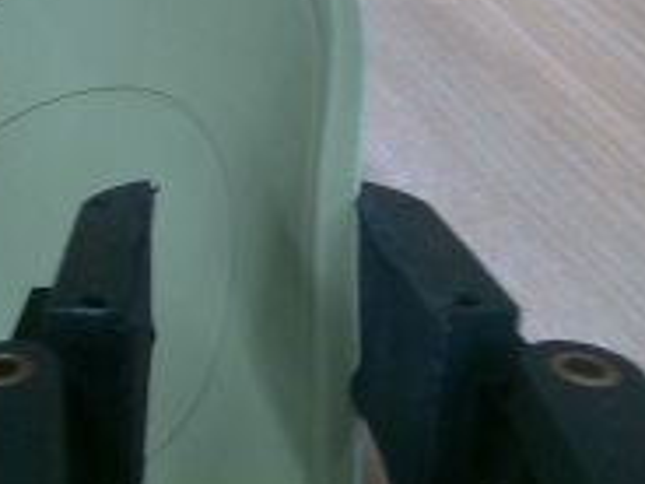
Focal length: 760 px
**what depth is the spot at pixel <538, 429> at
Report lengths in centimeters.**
It's 6.8 centimeters away.

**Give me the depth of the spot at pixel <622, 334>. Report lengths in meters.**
The depth is 0.159 meters.

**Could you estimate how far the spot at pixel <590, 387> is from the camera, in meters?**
It's 0.072 meters away.

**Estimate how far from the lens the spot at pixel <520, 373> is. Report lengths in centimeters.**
Estimated at 7.4 centimeters.

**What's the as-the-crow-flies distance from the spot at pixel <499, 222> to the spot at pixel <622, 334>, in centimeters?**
My estimate is 3.1 centimeters.

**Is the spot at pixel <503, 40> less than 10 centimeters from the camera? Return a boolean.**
False

